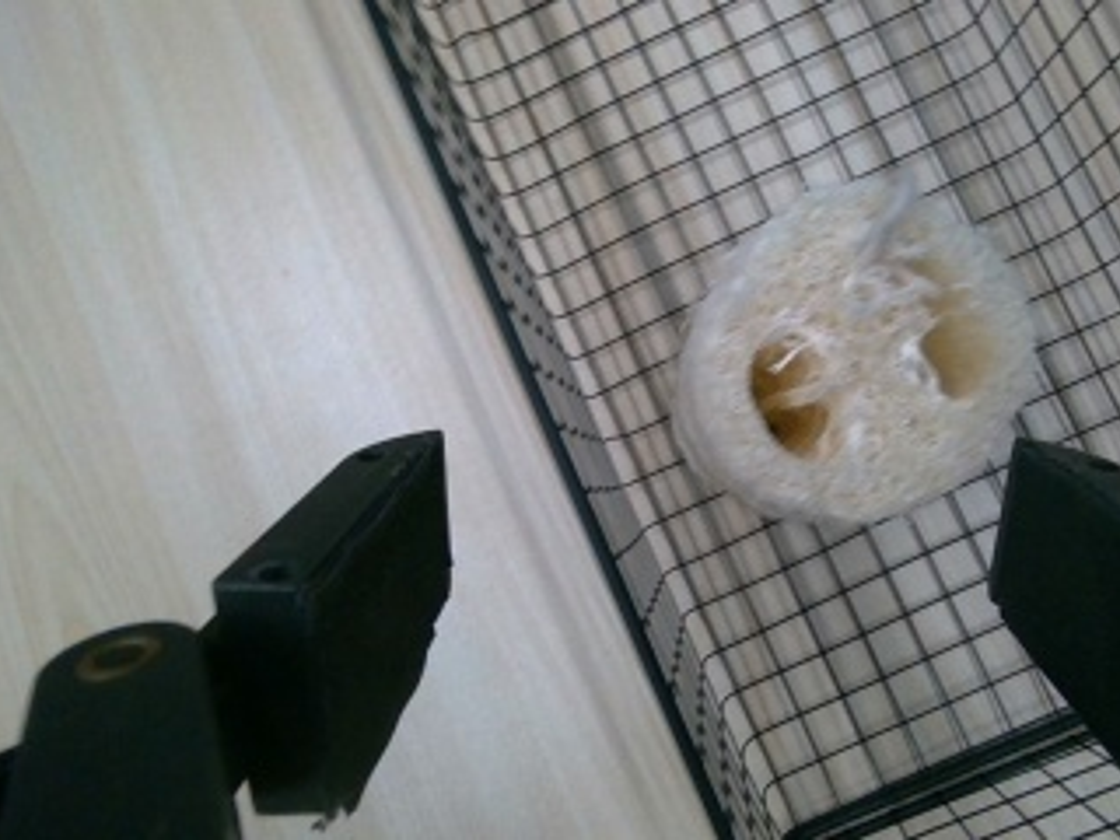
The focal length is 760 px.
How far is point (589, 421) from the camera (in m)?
0.220
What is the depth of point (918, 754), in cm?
20.9
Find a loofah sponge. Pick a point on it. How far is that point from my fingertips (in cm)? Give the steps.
Where the fingertips would meet: at (706, 464), depth ≈ 11.2 cm
Loofah sponge: at (852, 372), depth ≈ 13.7 cm
Ahead = object depth - fingertip depth = 13.7 - 11.2 = 2.5 cm
Right of the fingertips ≈ 2.8 cm
Down from the fingertips ≈ -1.5 cm
Straight-line distance = √(ahead² + right² + down²) = √(2.5² + 2.8² + (-1.5)²) = 4.0 cm
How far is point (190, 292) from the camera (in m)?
0.233
